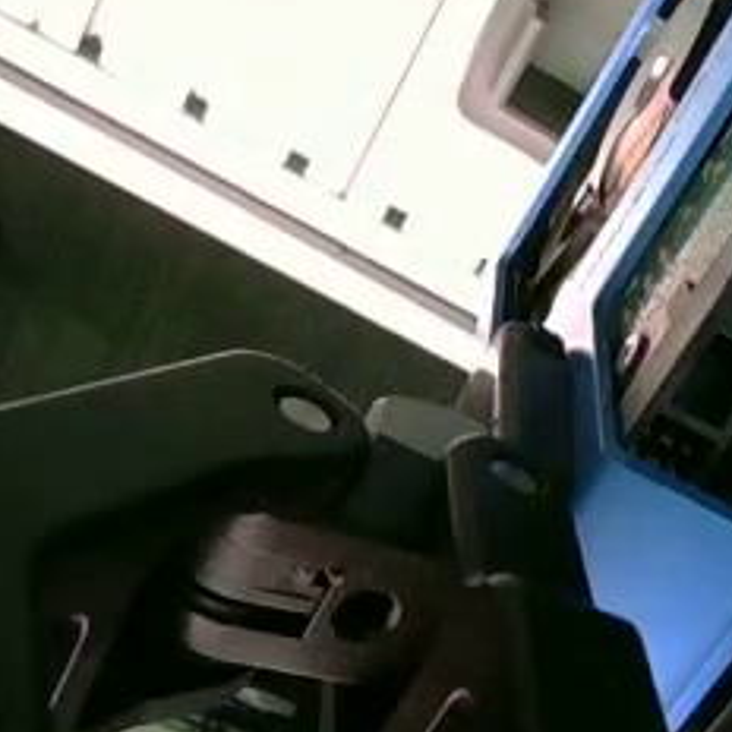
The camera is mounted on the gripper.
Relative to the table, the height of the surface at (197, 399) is 0.37m.
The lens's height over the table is 0.46m.
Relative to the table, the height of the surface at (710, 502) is 0.35m.
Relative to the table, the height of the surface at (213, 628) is 0.37m.
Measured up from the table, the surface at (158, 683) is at 0.38m.
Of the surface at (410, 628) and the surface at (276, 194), the surface at (276, 194) is lower.
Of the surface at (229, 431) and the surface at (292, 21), the surface at (292, 21) is lower.
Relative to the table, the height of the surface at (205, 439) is 0.37m.
